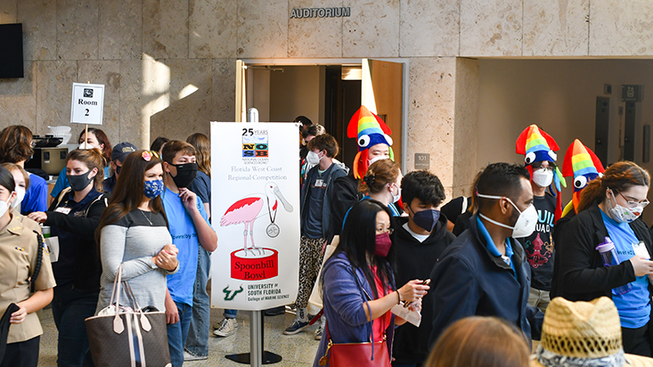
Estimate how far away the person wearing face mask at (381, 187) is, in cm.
358.6
